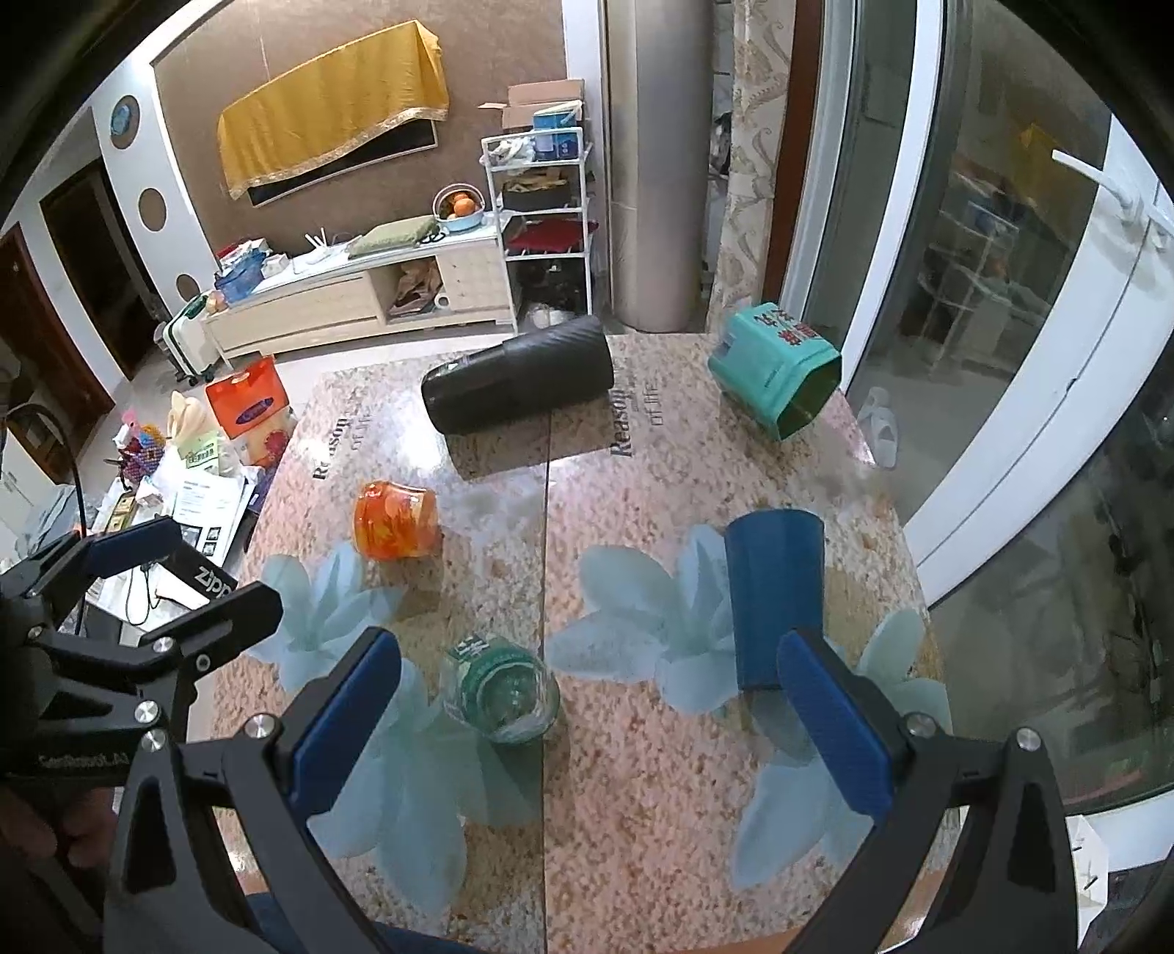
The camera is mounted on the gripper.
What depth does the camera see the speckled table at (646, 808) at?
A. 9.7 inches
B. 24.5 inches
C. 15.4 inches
A

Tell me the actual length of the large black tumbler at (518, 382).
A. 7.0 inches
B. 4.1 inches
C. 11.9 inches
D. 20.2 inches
A

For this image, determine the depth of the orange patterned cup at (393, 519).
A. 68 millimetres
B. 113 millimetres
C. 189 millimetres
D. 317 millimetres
D

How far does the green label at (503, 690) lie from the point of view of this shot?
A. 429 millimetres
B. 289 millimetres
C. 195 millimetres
B

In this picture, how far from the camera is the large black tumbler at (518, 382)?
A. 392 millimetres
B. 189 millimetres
A

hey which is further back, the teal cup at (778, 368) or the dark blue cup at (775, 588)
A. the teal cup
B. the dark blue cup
A

